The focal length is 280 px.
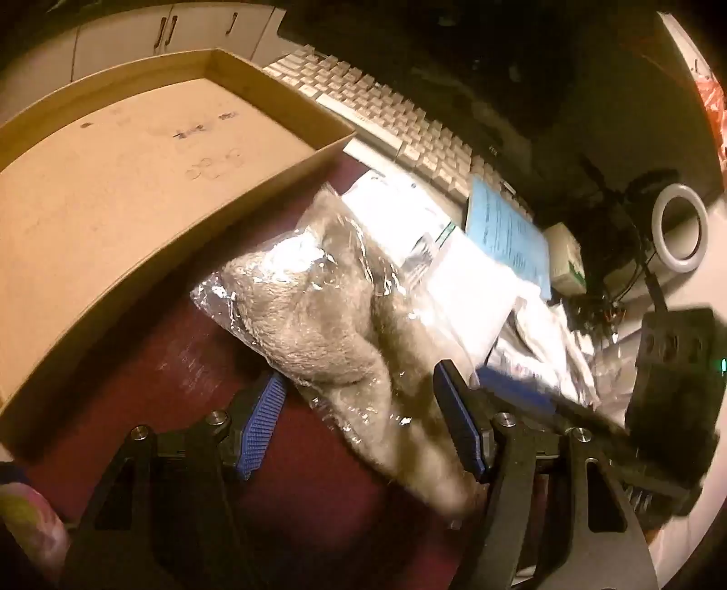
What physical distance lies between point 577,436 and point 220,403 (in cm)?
16.0

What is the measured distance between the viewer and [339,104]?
9.46 inches

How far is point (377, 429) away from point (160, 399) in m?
0.116

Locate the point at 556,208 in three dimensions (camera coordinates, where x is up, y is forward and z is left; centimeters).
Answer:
(14.9, 36.9, -33.0)

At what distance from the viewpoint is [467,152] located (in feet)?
1.065

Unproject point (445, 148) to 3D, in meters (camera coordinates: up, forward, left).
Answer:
(0.184, 0.302, -0.106)

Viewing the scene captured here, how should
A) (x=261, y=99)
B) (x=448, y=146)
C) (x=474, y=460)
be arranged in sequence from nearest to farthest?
(x=474, y=460) → (x=261, y=99) → (x=448, y=146)

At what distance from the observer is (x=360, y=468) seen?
146mm

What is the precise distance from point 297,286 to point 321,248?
0.076ft

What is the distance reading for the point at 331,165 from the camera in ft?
0.763

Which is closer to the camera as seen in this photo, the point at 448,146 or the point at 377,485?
the point at 377,485

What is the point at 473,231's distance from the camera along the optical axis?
0.291 meters

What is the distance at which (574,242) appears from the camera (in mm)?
379

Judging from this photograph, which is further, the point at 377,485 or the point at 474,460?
the point at 377,485

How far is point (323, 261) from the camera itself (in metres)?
0.126

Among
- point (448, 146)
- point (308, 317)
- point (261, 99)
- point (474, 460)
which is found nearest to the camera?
point (474, 460)

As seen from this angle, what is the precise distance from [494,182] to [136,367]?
1.412 ft

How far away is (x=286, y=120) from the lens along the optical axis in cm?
21.2

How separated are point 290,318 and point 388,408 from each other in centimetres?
6.9

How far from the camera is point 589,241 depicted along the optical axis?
382mm

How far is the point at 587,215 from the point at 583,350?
0.759 ft

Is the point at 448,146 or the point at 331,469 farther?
the point at 448,146

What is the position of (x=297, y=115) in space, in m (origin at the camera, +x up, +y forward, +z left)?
(0.161, 0.207, 0.055)
